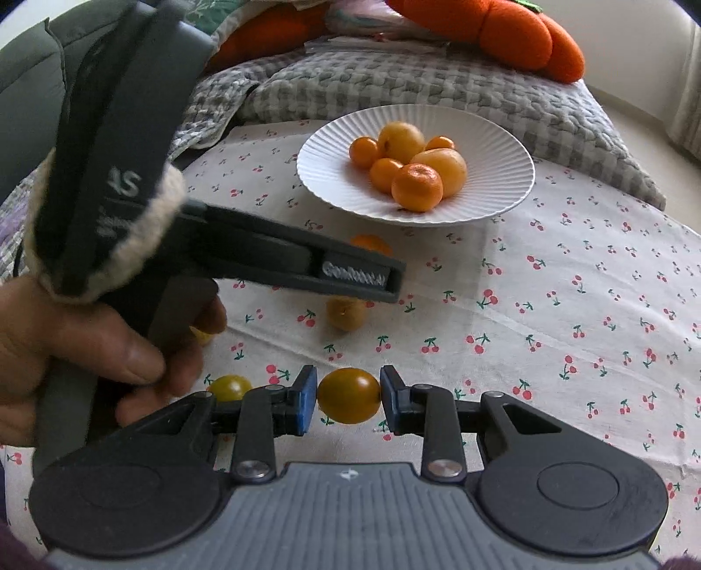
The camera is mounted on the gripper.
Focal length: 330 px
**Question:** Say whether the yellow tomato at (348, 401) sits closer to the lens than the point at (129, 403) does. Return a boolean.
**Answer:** false

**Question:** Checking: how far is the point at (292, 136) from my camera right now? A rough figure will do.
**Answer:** approx. 38 cm

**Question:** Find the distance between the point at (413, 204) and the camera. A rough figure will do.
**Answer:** approx. 22 cm

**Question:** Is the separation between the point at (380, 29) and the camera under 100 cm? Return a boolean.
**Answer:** true

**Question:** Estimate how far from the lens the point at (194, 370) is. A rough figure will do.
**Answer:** approx. 12 cm

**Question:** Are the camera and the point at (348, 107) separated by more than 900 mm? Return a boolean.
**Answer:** false

